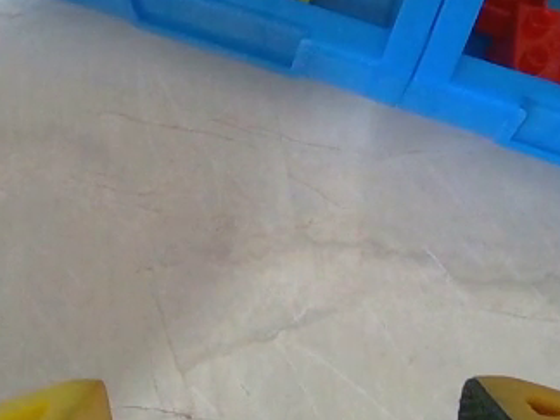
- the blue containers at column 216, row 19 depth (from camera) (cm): 24.6
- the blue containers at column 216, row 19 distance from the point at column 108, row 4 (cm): 4.8
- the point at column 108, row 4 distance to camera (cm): 26.1
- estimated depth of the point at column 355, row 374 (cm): 26.6
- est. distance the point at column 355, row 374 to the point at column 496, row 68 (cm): 12.6
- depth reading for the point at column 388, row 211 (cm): 28.1
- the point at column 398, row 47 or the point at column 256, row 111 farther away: point at column 256, row 111
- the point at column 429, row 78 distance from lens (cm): 23.3
